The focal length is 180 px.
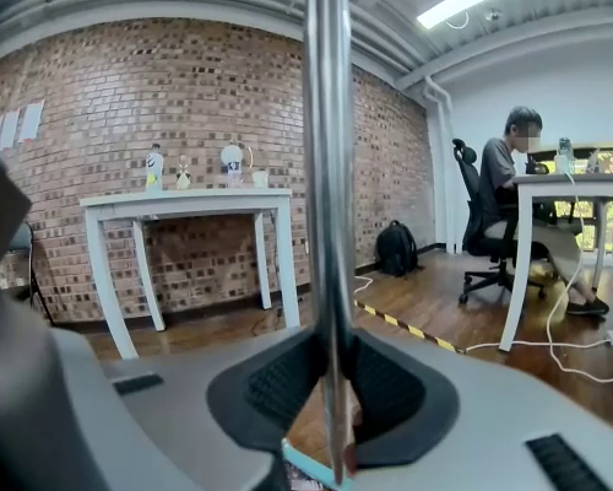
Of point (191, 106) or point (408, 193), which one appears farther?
point (408, 193)

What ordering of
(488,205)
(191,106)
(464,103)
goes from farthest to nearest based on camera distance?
1. (464,103)
2. (191,106)
3. (488,205)

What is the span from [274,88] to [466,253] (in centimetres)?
300.1

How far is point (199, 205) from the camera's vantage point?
2.099ft

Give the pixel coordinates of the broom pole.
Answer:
(327, 163)

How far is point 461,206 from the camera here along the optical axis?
1.954 m

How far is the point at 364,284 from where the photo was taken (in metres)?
1.585

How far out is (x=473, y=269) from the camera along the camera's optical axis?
4.781ft

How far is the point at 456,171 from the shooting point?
1917 mm

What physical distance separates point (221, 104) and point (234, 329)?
1.505 metres

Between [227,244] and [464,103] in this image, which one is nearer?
[227,244]

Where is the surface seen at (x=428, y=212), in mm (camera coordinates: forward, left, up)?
(2369, -1828, 473)

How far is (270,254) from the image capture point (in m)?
1.386

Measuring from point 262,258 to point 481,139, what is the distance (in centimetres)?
300.0

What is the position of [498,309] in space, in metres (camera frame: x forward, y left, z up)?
(0.766, -1.179, -0.447)

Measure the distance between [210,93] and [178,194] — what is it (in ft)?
3.387

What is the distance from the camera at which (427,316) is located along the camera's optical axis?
0.948 m

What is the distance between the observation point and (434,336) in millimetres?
759
